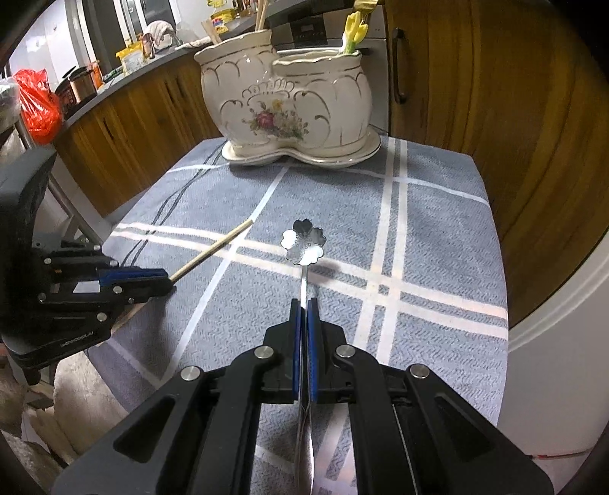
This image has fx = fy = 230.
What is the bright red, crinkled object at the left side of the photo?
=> A plastic bag
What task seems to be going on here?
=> Picking up a utensil from the table
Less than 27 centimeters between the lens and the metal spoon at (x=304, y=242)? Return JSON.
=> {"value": true}
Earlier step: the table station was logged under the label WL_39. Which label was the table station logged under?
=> The table station was logged under the label WL_39.
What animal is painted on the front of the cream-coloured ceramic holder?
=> No animal; it's painted with flowers
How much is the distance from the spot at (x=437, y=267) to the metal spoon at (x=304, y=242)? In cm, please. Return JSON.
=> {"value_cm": 9.5}
